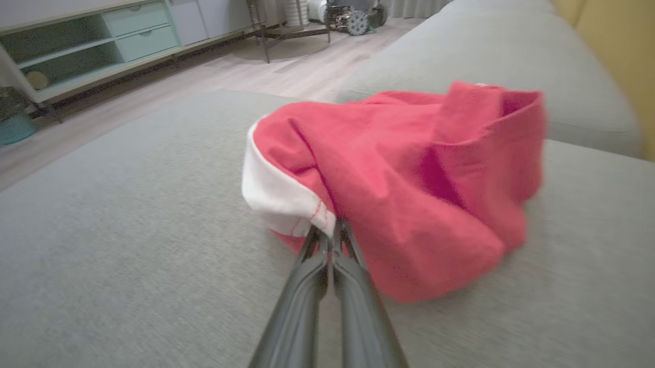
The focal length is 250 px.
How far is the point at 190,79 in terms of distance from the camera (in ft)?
5.802

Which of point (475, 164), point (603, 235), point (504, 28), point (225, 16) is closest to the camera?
point (475, 164)

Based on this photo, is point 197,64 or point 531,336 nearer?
point 531,336

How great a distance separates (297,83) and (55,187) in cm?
144.9

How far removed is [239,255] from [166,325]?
2.49 inches

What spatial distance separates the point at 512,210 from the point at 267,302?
0.555ft

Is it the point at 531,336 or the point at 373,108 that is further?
the point at 373,108

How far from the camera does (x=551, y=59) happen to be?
0.537 metres

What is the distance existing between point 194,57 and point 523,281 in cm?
282.7

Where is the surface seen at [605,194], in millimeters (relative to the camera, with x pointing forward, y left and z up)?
(204, -235, 8)

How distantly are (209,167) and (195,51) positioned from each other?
274.9 centimetres

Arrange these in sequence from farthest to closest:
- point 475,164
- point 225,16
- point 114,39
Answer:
point 225,16 → point 114,39 → point 475,164

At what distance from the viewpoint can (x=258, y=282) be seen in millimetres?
174

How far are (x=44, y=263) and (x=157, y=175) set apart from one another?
12.6cm

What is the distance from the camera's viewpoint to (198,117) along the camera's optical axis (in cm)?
39.6

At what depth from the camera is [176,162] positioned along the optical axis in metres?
0.295

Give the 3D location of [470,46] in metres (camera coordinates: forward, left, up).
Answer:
(0.604, -0.348, 0.387)

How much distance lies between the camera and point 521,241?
0.162 meters

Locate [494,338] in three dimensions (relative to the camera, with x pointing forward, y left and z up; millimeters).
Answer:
(134, -90, -73)

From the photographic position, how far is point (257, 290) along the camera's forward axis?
0.170m

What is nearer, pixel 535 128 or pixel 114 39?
pixel 535 128

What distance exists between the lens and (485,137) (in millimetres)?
123

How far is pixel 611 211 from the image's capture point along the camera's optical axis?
0.188 meters
